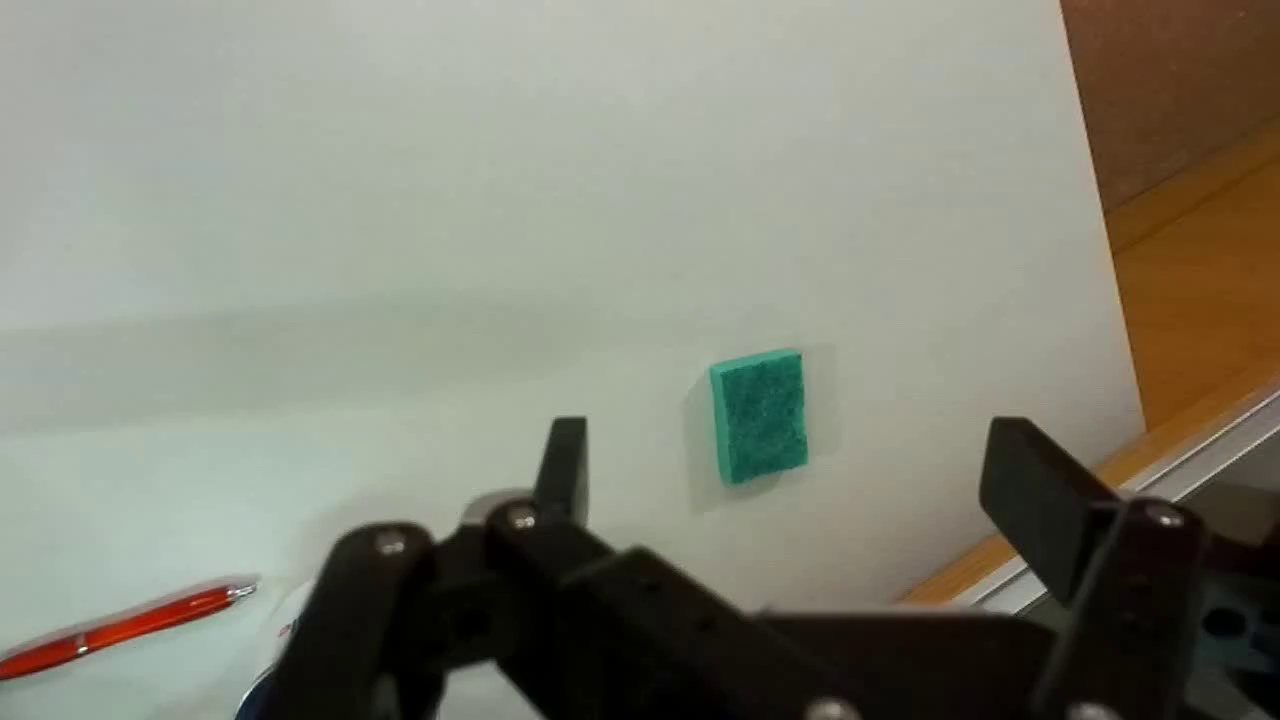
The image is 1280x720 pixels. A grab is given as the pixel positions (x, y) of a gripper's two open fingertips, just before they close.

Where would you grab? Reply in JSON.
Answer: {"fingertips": [[703, 427], [808, 401]]}

